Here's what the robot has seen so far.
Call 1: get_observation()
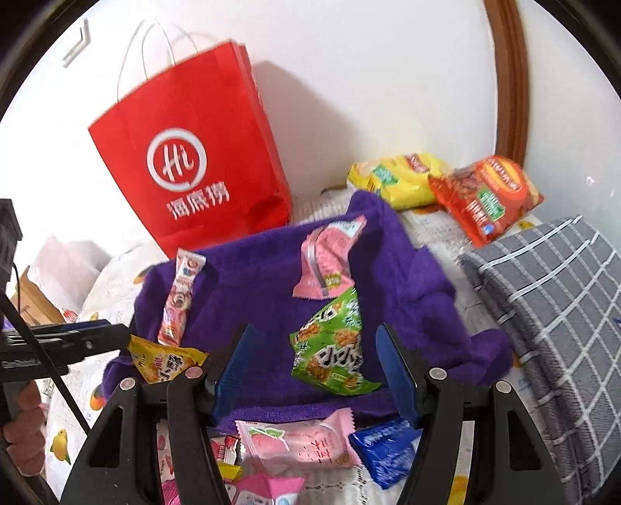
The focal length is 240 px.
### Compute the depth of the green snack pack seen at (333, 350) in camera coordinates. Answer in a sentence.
The green snack pack seen at (333, 350) sits 143 millimetres from the camera.

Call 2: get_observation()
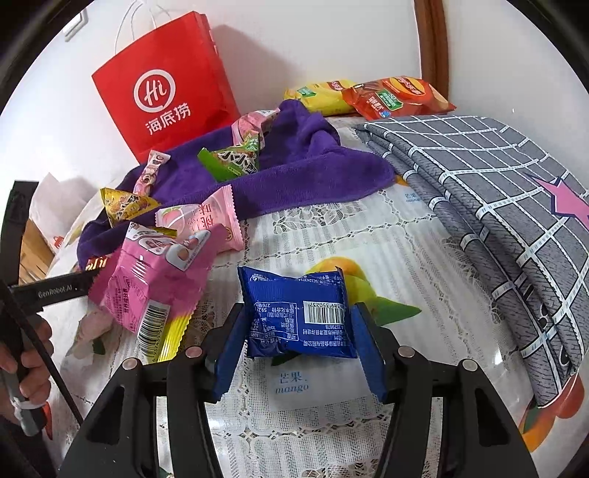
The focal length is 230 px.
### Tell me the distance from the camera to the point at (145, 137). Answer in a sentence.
Seen from the camera, the point at (145, 137) lies at a depth of 322 millimetres.

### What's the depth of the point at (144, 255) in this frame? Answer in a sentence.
The point at (144, 255) sits 106 millimetres from the camera.

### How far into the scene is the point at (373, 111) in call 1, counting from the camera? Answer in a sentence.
The point at (373, 111) in call 1 lies at roughly 332 millimetres from the camera.

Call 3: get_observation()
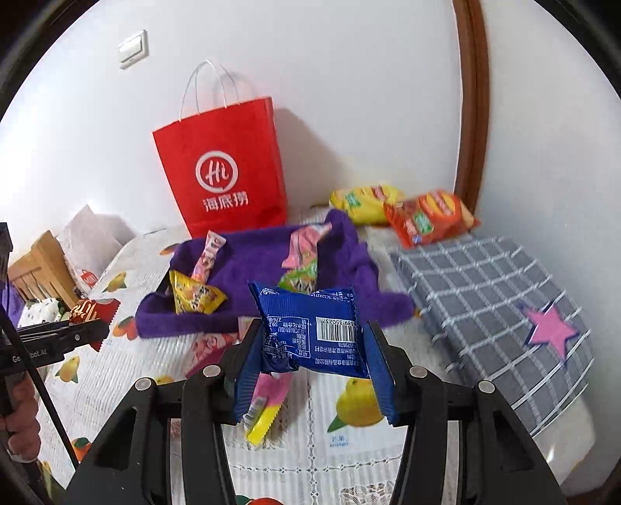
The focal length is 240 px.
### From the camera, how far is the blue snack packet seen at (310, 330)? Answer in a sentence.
Measured from the camera, the blue snack packet seen at (310, 330) is 108 millimetres away.

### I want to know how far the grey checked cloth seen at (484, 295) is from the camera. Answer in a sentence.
The z-distance from the camera to the grey checked cloth seen at (484, 295) is 267 millimetres.

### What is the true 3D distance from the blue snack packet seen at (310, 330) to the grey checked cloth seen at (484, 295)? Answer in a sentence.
The direct distance between the blue snack packet seen at (310, 330) and the grey checked cloth seen at (484, 295) works out to 285 millimetres.

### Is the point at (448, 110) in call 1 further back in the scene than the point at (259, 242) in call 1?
yes

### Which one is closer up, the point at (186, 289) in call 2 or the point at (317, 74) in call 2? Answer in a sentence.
In the depth comparison of the point at (186, 289) in call 2 and the point at (317, 74) in call 2, the closer one is the point at (186, 289) in call 2.

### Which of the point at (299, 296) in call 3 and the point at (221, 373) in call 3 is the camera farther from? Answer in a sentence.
Of the point at (299, 296) in call 3 and the point at (221, 373) in call 3, the more remote from the camera is the point at (299, 296) in call 3.

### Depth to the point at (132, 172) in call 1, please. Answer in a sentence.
The point at (132, 172) in call 1 has a depth from the camera of 230 millimetres.

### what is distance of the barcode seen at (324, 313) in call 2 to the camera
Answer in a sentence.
The barcode seen at (324, 313) in call 2 appears at a camera distance of 108 millimetres.

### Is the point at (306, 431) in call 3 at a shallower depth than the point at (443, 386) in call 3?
no

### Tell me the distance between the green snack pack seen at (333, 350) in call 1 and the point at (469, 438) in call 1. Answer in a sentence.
The distance of the green snack pack seen at (333, 350) in call 1 from the point at (469, 438) in call 1 is about 127 millimetres.

